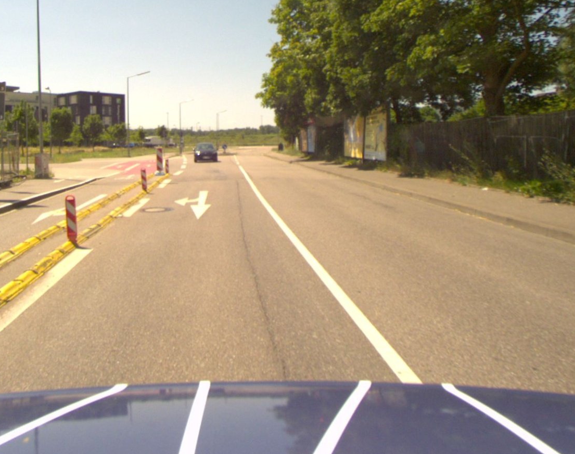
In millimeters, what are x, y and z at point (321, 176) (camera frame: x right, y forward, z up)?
(1289, 21317, 2284)

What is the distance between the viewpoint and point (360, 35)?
1690cm

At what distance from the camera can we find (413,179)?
17755 millimetres

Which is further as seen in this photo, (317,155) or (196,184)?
(317,155)

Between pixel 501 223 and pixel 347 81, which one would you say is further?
pixel 347 81

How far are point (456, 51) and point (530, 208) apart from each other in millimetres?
5231

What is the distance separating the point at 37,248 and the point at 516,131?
1189 cm

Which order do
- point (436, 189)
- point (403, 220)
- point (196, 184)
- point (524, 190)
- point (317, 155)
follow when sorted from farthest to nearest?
point (317, 155), point (196, 184), point (436, 189), point (524, 190), point (403, 220)

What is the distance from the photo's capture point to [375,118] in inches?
941

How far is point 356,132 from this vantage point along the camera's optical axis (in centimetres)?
2718

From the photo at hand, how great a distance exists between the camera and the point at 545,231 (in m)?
8.77

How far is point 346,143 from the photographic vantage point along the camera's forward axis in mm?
28959

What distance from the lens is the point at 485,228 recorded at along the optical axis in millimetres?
9696

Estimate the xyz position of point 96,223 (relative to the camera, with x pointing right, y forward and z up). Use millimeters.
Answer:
(-4063, 9579, 50)

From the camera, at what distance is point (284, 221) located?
984cm

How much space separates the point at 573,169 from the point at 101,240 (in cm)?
1014

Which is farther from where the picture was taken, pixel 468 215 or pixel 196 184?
pixel 196 184

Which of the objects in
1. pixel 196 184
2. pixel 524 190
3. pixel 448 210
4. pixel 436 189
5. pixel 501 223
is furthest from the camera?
pixel 196 184

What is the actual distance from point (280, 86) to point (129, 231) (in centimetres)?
2724

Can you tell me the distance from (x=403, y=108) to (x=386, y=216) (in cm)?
1509

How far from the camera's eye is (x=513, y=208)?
11233 mm

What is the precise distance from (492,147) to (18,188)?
15.2 metres

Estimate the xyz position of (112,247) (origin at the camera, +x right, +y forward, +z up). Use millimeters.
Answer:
(-2855, 7406, -344)
